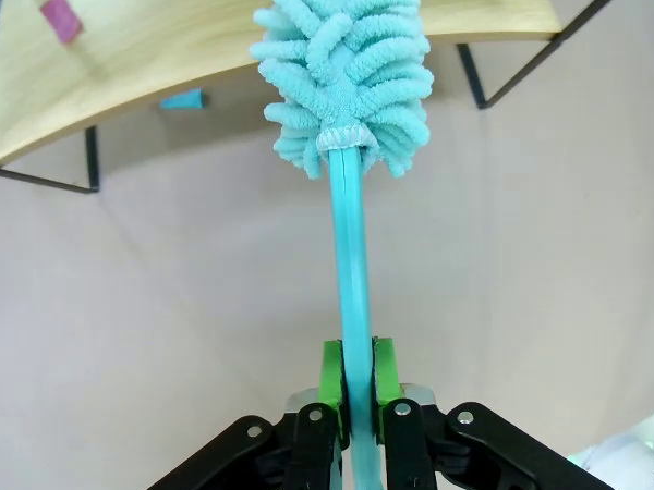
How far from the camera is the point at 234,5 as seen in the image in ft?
0.636

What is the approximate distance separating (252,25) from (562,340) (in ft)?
1.293

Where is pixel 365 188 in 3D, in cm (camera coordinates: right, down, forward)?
(3.5, -5.1, 35.5)

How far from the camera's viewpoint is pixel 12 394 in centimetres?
36.0

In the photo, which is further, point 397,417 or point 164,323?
point 164,323

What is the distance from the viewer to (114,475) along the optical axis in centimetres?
35.9

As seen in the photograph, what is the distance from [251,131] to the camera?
1.168ft

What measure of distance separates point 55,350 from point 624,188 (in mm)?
660

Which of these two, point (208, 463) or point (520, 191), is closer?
point (208, 463)

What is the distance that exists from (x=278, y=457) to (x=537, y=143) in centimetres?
37.8

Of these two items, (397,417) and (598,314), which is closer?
(397,417)

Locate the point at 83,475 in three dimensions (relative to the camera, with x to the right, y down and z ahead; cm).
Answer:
(-30.0, 28.0, 36.0)

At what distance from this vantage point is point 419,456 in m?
0.082

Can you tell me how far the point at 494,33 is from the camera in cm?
19.2

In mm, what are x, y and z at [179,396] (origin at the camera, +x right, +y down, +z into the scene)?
(-148, 151, 357)

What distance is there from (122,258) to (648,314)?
583mm

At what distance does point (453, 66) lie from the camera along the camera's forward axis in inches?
13.95

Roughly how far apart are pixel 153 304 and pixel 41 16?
0.907 feet

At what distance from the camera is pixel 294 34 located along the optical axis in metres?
0.118

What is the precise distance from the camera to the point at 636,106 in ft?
1.151

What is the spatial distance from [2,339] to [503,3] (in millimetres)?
593
